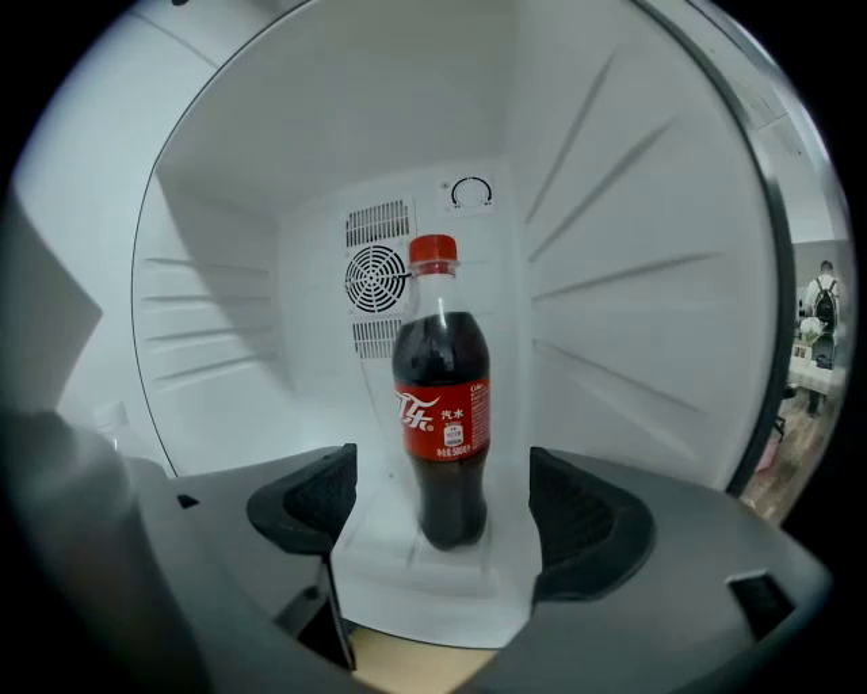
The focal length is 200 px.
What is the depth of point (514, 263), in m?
0.206
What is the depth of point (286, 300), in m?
0.270
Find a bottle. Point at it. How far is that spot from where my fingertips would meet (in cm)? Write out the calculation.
Where the fingertips would meet: pixel (423, 442), depth ~ 10.7 cm
Bottle: pixel (440, 362), depth ~ 10.6 cm
Forward = object depth - fingertip depth = 10.6 - 10.7 = -0.1 cm
Right of the fingertips ~ 1.0 cm
Down from the fingertips ~ -4.4 cm
Straight-line distance = sqrt(forward**2 + right**2 + down**2) = sqrt((-0.1)**2 + 1.0**2 + (-4.4)**2) = 4.5 cm
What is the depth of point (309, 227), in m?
0.246
